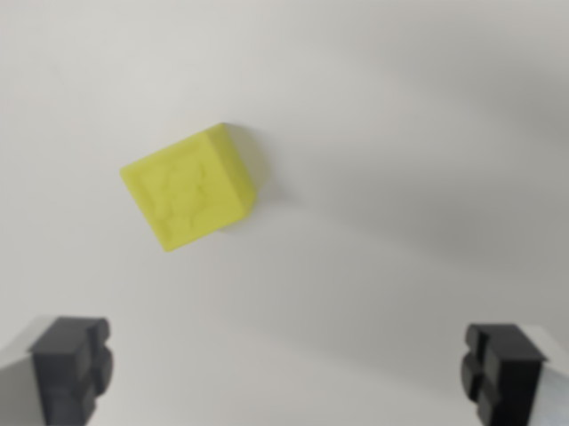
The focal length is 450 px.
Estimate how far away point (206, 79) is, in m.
0.287
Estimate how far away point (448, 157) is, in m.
0.298
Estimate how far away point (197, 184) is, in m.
0.254
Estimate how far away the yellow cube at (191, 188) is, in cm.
28.0
